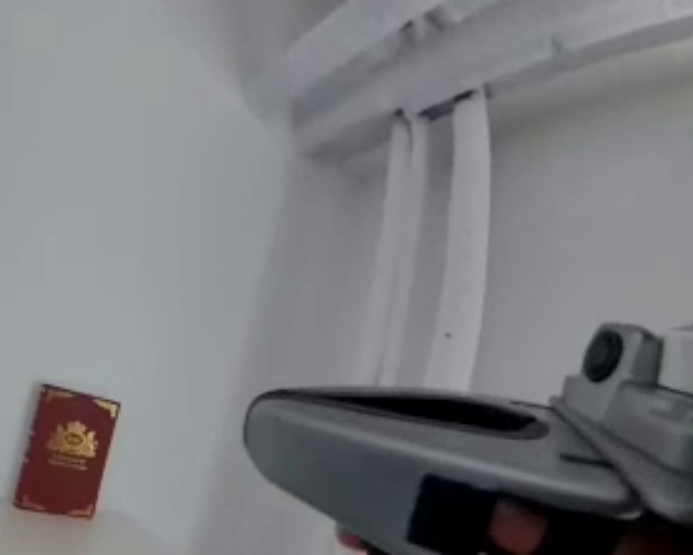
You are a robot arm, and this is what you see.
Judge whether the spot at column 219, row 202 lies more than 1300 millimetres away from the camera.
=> no
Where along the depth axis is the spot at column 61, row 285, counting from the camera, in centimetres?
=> Approximately 66.1 centimetres.
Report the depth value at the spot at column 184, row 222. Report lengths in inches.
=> About 36.7 inches.
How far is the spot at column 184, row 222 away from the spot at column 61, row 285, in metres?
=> The distance is about 0.362 metres.
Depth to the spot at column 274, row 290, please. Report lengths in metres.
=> Maybe 1.122 metres.
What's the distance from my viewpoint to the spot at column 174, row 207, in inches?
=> Close to 36.2 inches.
